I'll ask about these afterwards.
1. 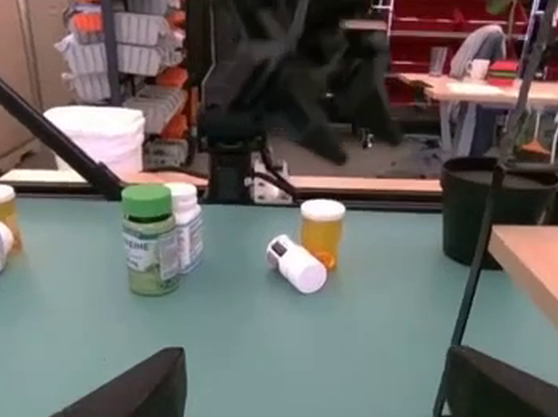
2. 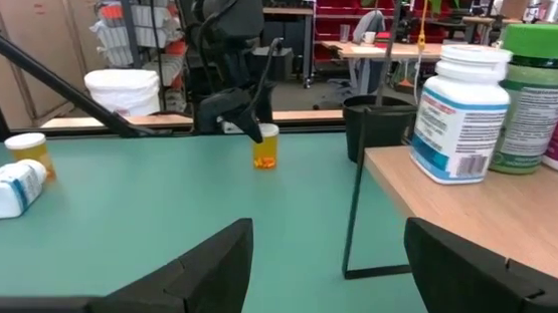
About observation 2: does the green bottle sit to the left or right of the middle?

right

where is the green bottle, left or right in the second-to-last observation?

left

